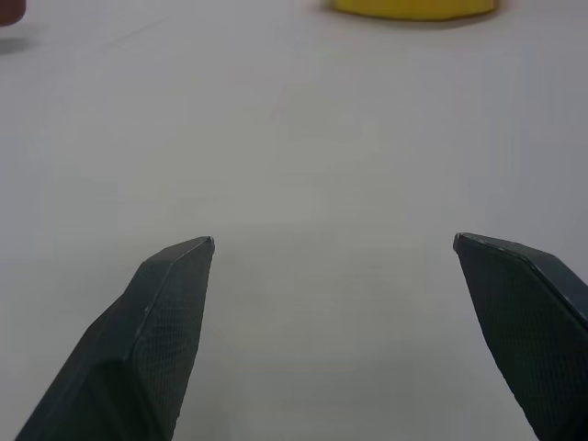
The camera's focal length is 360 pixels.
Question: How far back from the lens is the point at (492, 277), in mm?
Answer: 81 mm.

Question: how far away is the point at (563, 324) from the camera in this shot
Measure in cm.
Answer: 6.1 cm.

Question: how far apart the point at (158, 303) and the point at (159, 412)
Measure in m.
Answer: 0.019 m.

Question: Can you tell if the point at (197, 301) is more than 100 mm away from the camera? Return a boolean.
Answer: False

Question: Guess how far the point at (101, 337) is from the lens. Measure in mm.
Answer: 58 mm.

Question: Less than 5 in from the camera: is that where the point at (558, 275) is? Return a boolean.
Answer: True

